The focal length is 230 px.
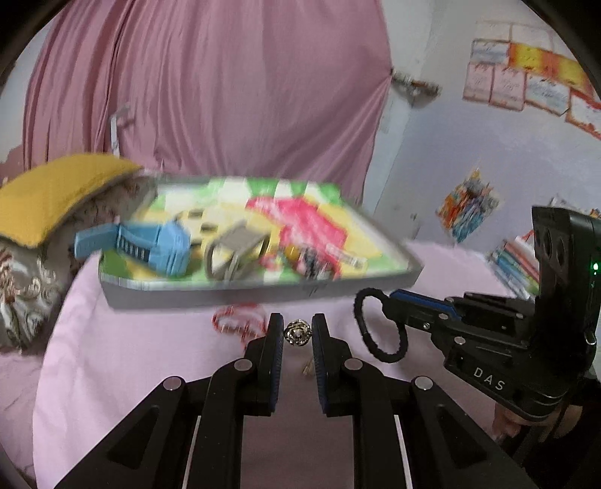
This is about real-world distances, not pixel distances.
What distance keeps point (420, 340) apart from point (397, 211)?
1369 millimetres

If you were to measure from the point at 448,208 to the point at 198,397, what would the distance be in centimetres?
129.5

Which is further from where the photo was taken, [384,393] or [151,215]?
[151,215]

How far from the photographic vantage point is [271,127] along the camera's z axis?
3.541ft

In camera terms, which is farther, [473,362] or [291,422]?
[291,422]

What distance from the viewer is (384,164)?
1.400 metres

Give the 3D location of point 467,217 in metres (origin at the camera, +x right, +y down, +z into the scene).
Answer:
(0.836, -0.220, 0.889)

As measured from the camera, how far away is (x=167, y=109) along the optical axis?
87.7cm

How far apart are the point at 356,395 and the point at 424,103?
1.664 metres

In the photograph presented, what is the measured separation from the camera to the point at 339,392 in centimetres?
6.9

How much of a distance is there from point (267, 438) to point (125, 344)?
119 millimetres

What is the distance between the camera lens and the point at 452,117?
2.900 ft

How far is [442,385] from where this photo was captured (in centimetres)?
16.2

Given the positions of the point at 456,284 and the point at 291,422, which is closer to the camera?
the point at 291,422

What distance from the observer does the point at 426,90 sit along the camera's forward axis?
978 mm

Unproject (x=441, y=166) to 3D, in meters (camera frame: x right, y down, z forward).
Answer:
(0.806, -0.532, 1.027)

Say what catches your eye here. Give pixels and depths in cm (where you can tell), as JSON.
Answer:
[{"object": "yellow pillow", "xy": [56, 192]}, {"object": "patterned cushion", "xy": [23, 286]}, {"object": "small silver-gold ornament", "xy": [298, 332], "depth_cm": 12.0}, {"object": "pink curtain", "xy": [210, 87], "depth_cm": 86.9}, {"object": "red-and-white bangle", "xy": [233, 320]}, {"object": "colourful tray", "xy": [255, 290], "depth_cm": 17.9}]

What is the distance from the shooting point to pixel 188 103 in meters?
0.896
